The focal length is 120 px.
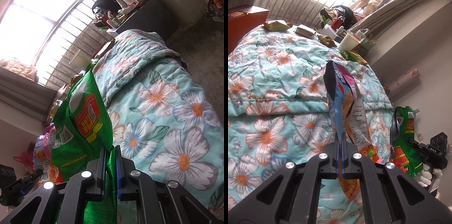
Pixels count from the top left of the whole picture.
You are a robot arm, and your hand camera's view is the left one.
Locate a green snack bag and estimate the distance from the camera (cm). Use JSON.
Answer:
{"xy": [82, 116], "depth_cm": 13.3}

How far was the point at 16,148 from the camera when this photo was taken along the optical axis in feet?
3.92

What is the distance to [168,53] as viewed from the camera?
20.6 cm

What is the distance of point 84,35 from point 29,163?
7.330 feet

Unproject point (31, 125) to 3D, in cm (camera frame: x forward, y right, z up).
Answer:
(129.2, -100.6, -15.3)

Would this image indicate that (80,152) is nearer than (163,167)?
No

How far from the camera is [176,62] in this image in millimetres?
189

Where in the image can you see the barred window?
(40, 28)

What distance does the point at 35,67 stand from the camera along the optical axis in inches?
72.72

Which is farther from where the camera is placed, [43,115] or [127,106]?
[43,115]

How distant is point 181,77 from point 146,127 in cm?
9.4

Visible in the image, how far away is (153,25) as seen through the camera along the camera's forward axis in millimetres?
862

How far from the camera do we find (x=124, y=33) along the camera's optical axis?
15.94 inches

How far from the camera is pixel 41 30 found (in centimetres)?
170.3

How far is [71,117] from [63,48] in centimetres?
235.1

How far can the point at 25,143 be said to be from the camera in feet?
4.13

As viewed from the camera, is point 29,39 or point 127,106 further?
point 29,39

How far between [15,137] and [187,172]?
1.66 metres

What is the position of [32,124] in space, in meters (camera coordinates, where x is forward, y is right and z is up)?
(1.323, -1.004, -0.139)
